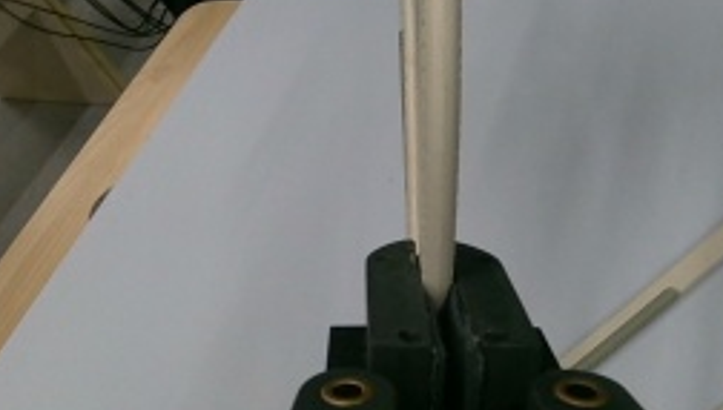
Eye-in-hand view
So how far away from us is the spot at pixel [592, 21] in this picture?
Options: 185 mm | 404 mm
404 mm
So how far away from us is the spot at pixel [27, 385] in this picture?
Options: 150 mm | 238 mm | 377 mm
377 mm
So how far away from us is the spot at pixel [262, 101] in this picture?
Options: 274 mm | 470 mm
470 mm
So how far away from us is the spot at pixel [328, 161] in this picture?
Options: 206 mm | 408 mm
408 mm
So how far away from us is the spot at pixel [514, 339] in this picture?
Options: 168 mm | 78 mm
78 mm
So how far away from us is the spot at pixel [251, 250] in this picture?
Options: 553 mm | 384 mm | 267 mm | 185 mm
384 mm
